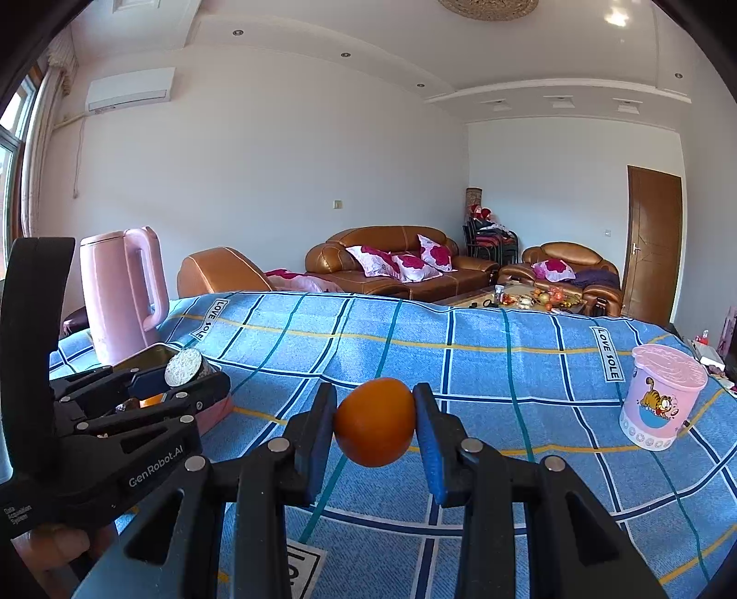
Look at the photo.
Q: Measure how far point (367,486) and point (237,224) are from each other. Give it in metres. A rough figure will do. Number only.
A: 2.4
Q: Depth difference? point (461,229) vs. point (367,486). Give it in metres. A rough figure will do. Number only.
A: 3.9
Q: Which is closest to the camera between point (533,220) and point (237,224)?
A: point (237,224)
